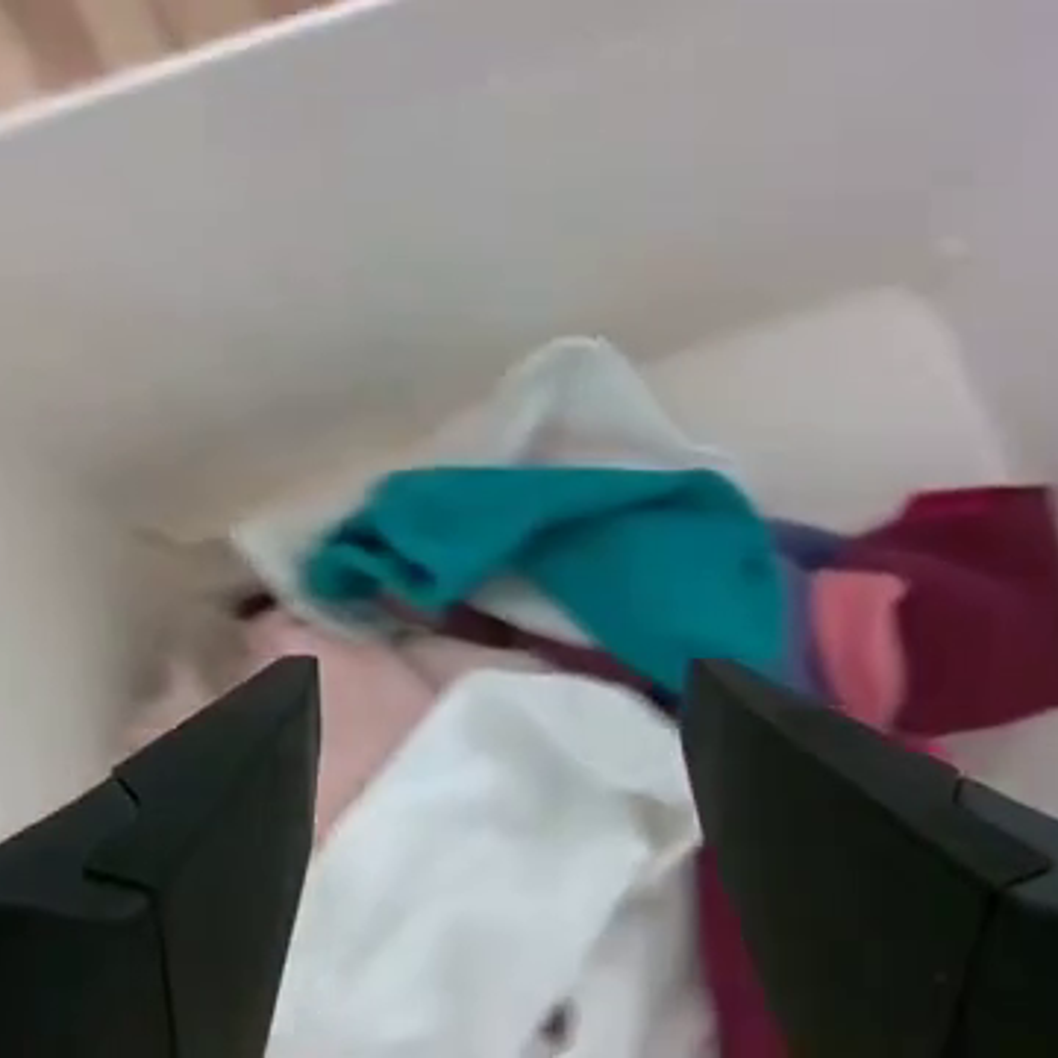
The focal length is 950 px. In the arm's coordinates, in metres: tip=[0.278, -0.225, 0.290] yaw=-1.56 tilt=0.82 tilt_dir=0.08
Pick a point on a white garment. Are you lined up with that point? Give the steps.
White garment: pixel (483, 853)
Going straight down, the gripper lands at: (507, 865)
Gap right in the image ≈ -0.006 m
Gap up in the image ≈ 0.003 m
Image right, in the arm's axes = (cos(yaw), sin(yaw)) = (cos(-1.56), sin(-1.56)) = (0.011, -1.000)
Image up, in the arm's axes = (-sin(yaw), cos(yaw)) = (1.000, 0.011)
Move = gap right · image right + gap up · image up = -0.006 · (0.011, -1.000) + 0.003 · (1.000, 0.011) = (0.003, 0.006) m
New position = tip + move = (0.278, -0.225) + (0.003, 0.006) = (0.281, -0.219) m
Distance to move = √(0.003² + 0.006²) = 0.007 m
Lined up (within 0.02 m)? 0.007 < 0.02, so yes
